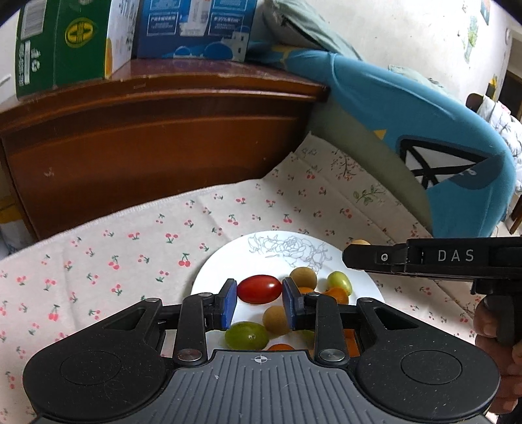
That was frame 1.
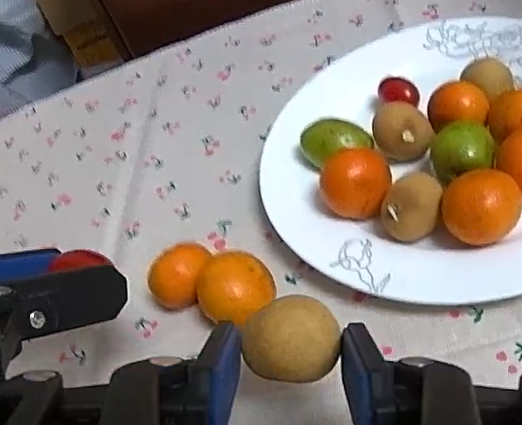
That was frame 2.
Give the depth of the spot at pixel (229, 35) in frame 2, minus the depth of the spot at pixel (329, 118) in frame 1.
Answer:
10.1 cm
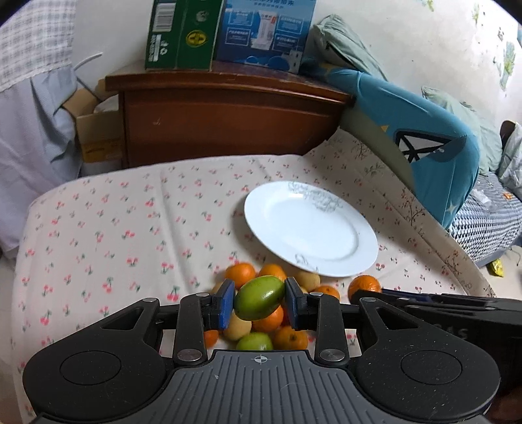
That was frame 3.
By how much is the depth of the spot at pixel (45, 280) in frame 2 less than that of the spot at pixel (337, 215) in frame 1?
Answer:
17.8 cm
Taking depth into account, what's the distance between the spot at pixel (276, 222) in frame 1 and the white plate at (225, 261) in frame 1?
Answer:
10.7 cm
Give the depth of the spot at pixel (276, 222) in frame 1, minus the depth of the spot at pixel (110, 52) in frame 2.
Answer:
-36.9 cm
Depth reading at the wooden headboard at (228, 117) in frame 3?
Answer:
42.5 cm
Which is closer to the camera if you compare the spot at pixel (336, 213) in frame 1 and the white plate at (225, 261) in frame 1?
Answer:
The white plate at (225, 261) in frame 1
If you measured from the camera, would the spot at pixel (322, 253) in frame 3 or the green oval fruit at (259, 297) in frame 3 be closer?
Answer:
The green oval fruit at (259, 297) in frame 3
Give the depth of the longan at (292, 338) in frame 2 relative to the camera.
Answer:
14.0 cm
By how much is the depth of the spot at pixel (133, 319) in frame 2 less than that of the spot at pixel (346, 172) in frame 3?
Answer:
18.2 cm
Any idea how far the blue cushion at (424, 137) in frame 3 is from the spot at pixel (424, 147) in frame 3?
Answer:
1.7 cm
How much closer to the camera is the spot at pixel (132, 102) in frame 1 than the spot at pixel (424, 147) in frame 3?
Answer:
9.7 cm
